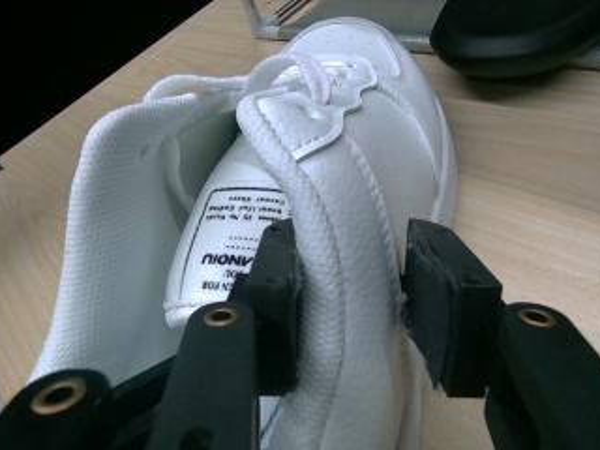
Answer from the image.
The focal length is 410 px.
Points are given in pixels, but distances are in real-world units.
From pixel (572, 74) to pixel (479, 224) it is 11.5 cm.
In the comparison between pixel (572, 74) and pixel (143, 188), the closer to the camera is pixel (143, 188).
Looking through the camera, pixel (479, 224) is about 17.7 cm away.
The distance between the camera and pixel (87, 342) comes out to 9.6 cm.
Measured from the camera, pixel (578, 124) is 19.2 cm away.
Looking through the camera, pixel (374, 426) is about 8.8 cm away.
The estimated depth of pixel (434, 269) from the camera is 7.8 cm.
